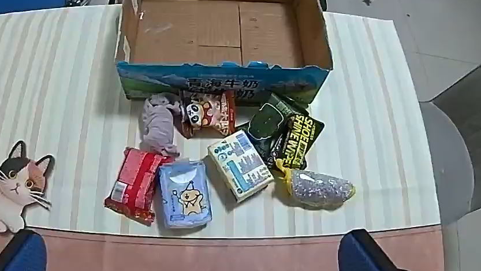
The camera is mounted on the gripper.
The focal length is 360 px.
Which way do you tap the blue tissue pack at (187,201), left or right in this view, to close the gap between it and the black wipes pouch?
right
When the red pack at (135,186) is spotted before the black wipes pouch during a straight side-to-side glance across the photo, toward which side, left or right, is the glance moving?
right
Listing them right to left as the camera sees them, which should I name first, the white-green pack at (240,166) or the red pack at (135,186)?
the white-green pack
